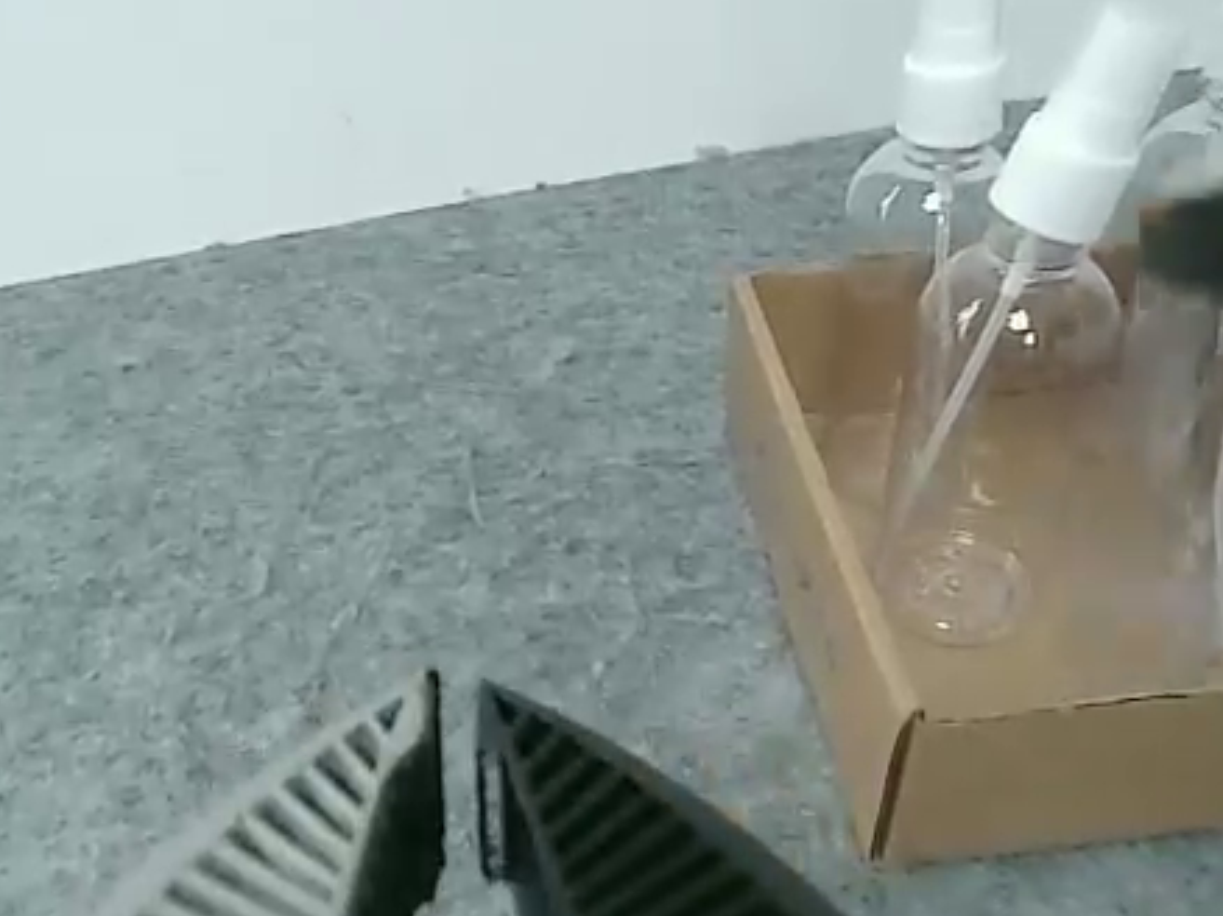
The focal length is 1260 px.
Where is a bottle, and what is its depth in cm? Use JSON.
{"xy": [1012, 490], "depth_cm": 37.9}
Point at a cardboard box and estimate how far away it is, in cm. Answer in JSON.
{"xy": [1023, 741], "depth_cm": 25.7}
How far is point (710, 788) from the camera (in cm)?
30.3
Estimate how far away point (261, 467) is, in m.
0.405
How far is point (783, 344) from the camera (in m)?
0.389
